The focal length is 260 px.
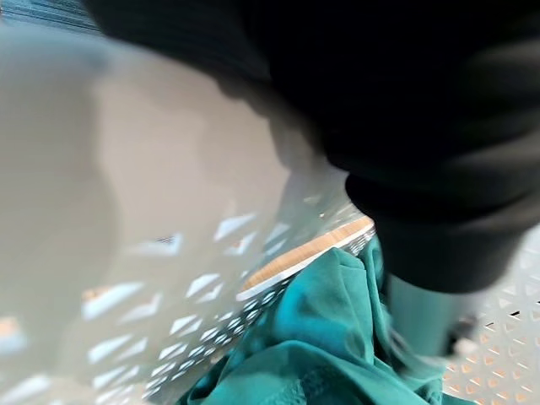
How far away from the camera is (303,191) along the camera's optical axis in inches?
3.47

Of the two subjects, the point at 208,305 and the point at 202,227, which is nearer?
the point at 202,227

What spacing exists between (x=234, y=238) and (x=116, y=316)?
0.040 meters

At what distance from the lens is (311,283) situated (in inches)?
5.52

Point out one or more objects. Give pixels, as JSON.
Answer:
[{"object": "teal garment", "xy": [321, 337]}]

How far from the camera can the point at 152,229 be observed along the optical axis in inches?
2.61

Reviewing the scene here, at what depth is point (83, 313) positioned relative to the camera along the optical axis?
68 mm

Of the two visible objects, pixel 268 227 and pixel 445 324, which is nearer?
pixel 445 324

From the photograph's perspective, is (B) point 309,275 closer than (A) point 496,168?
No

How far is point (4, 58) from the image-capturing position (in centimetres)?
3.5

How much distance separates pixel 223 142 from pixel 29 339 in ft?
0.211

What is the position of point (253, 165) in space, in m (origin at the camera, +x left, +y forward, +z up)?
(0.006, 0.067, 0.014)

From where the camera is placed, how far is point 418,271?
0.072 m

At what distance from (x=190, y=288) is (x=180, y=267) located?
0.051 feet

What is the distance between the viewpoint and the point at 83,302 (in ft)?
0.217

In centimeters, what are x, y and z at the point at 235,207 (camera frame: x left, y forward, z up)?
(1.2, 7.8, 0.4)

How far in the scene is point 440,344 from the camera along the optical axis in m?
0.081

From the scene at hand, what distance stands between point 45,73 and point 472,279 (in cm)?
9.2
